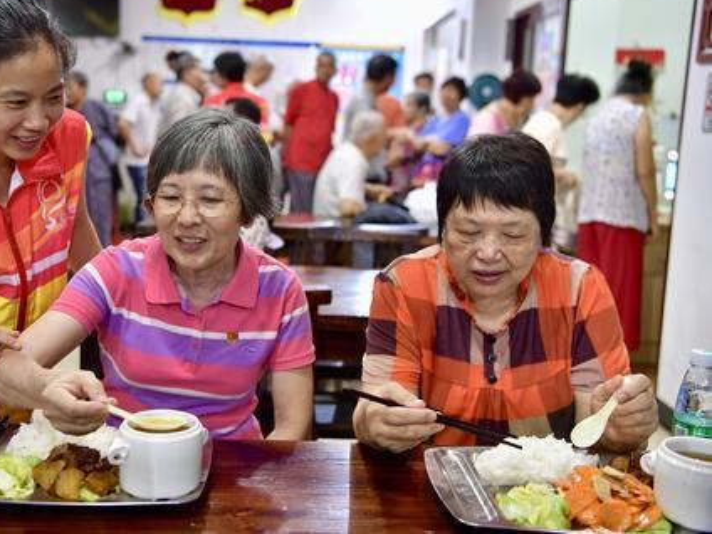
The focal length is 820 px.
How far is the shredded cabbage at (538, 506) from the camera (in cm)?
106.7
